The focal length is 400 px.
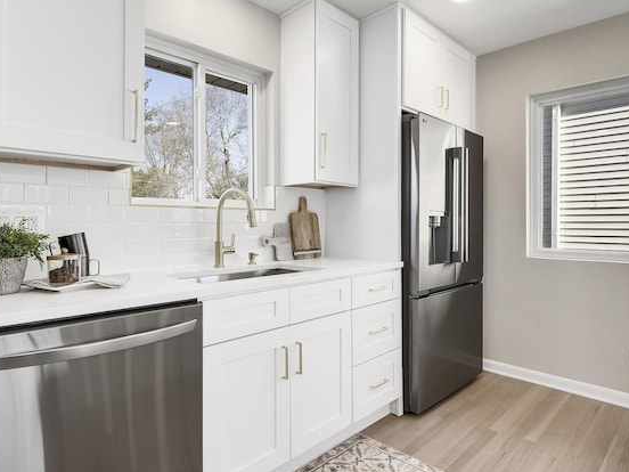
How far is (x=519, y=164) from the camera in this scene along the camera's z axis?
301cm

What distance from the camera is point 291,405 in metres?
1.81

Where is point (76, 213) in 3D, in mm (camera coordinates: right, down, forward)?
(-1041, -98, 1761)

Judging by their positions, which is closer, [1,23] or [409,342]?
[1,23]

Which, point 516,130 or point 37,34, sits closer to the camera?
point 37,34

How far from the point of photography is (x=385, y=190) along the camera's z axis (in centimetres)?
252

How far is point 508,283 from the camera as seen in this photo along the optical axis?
3.11 metres

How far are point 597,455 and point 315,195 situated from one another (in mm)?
2130

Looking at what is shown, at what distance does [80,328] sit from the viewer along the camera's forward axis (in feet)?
3.80

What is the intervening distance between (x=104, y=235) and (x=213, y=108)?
39.9 inches

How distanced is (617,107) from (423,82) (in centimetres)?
132

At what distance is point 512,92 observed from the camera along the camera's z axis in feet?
9.95

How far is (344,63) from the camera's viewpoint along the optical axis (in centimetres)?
254

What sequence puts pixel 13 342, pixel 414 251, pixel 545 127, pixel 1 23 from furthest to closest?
1. pixel 545 127
2. pixel 414 251
3. pixel 1 23
4. pixel 13 342

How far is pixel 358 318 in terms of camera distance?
2179 mm

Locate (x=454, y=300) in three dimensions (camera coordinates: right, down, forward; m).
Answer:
(0.93, 0.43, 2.72)

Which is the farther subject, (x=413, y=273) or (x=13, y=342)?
(x=413, y=273)

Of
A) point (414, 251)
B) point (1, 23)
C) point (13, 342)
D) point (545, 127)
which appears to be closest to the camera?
point (13, 342)

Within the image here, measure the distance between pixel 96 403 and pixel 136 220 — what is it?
97 cm

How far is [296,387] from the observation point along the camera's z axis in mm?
1832

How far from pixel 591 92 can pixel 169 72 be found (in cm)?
276

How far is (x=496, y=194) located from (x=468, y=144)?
21.7 inches

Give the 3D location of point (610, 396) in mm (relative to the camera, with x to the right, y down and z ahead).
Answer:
(1928, 1043, 2665)
